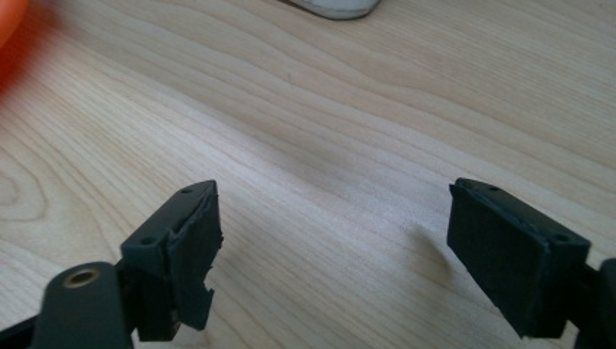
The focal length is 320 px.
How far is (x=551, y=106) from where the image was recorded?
0.14m

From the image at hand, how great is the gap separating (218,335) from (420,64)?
0.14 metres

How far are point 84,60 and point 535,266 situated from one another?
192 millimetres

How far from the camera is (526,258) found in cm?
6.5

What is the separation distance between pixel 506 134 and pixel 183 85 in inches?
5.70

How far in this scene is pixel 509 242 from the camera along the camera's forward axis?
0.231 feet

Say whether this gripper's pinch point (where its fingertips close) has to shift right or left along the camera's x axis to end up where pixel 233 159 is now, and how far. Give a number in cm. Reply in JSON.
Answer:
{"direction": "left", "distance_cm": 3.9}

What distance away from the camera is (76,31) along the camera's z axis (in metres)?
0.16

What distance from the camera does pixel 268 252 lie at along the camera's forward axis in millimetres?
114

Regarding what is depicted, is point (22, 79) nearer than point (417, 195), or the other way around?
point (417, 195)

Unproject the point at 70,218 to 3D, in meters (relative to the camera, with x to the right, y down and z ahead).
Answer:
(-0.089, 0.017, 0.118)

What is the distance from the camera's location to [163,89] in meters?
0.14

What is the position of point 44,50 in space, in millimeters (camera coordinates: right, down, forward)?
(-130, -61, 154)

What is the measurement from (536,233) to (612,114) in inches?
4.78

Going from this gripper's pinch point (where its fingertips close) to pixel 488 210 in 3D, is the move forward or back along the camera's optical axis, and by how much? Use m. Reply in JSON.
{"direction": "back", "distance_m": 0.036}

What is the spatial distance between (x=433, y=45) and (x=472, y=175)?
70 mm

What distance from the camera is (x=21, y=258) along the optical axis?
11.2 centimetres

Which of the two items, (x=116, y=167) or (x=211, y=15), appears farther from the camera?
(x=211, y=15)

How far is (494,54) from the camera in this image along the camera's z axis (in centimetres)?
15.4

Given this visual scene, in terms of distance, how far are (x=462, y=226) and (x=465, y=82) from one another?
0.09m

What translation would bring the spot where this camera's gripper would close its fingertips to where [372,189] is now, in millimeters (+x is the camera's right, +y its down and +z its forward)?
(17, 0, 11)

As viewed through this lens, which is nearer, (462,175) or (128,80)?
(462,175)

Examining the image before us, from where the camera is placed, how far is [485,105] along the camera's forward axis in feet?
0.46

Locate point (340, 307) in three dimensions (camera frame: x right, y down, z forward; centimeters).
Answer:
(1.1, 4.5, 10.6)

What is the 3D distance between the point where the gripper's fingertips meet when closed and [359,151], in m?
0.03
